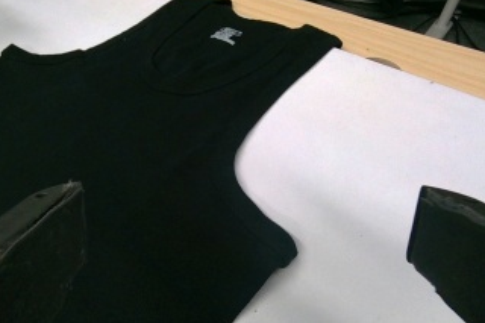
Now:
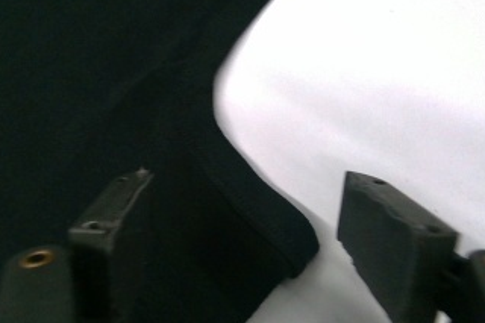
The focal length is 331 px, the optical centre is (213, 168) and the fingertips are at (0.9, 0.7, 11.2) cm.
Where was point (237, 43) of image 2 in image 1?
[248, 135]
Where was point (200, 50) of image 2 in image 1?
[226, 138]
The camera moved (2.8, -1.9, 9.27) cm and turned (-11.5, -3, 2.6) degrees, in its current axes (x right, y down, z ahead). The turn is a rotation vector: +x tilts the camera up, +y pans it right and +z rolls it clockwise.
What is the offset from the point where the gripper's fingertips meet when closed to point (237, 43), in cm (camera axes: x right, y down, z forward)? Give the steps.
Same point in image 1: (248, 135)
Lens distortion: small
With the camera's turn undone = (248, 135) rotated by (11.5, 3, -2.6) degrees = (264, 63)
Disparity in x = 264 - 237 = 27 px
Pixels from centre = 264 - 213 = 51 px
Depth = (focal length × move right - pixels from centre × move ahead) / disparity = (331 × 2.8 - 51 × 9.27) / 27 = (926.8 - 472.77) / 27 = 454.03 / 27 = 16.8 cm
Right of the camera = (x - centre x) × depth / focal length = (237 - 213) × 16.8 / 331 = 1.2 cm
Down from the camera = (y - centre y) × depth / focal length = (43 - 168) × 16.8 / 331 = -6.3 cm
From the fingertips = (right, down, depth) - fingertips = (1.2, -6.3, 16.8) - (0.9, 0.7, 11.2) = (0.3, -7.0, 5.6) cm
Between the fingers? no
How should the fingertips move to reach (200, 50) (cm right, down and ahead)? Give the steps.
Same point in image 1: (226, 138)
Lens distortion: small
With the camera's turn undone = (226, 138) rotated by (11.5, 3, -2.6) degrees = (241, 68)
Disparity in x = 241 - 200 = 41 px
Pixels from centre = 241 - 213 = 28 px
Depth = (focal length × move right - pixels from centre × move ahead) / disparity = (331 × 2.8 - 28 × 9.27) / 41 = (926.8 - 259.56) / 41 = 667.24 / 41 = 16.3 cm
Right of the camera = (x - centre x) × depth / focal length = (200 - 213) × 16.3 / 331 = -0.6 cm
Down from the camera = (y - centre y) × depth / focal length = (50 - 168) × 16.3 / 331 = -5.8 cm
From the fingertips = (right, down, depth) - fingertips = (-0.6, -5.8, 16.3) - (0.9, 0.7, 11.2) = (-1.5, -6.5, 5.1) cm
Between the fingers? no
